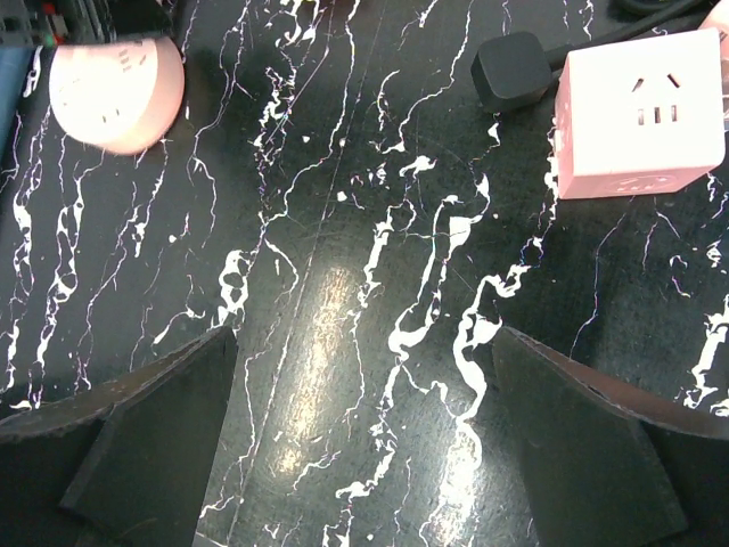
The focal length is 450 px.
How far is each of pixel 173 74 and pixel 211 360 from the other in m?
0.273

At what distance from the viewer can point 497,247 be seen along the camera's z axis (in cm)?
26.4

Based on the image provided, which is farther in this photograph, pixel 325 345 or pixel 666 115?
pixel 325 345

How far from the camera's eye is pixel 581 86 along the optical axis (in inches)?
7.85

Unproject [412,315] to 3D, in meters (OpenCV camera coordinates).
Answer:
(0.027, 0.023, 0.277)

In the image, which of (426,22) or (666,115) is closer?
(666,115)

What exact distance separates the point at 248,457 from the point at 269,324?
0.093 m

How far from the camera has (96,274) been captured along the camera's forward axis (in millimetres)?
351

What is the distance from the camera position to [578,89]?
200mm

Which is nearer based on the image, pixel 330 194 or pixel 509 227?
pixel 509 227

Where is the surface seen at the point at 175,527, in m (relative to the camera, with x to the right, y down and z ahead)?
(-0.045, 0.058, 0.103)

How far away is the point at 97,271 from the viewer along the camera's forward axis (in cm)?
35.1

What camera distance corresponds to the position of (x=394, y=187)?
284 mm

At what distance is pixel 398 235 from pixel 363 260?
0.027m

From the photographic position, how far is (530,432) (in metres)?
0.117

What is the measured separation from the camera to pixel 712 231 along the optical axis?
0.765ft

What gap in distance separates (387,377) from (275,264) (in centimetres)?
10.8

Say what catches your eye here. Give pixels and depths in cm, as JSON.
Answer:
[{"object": "white cube socket", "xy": [638, 109], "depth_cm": 19.2}, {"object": "black plug", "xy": [512, 67], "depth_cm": 23.0}]
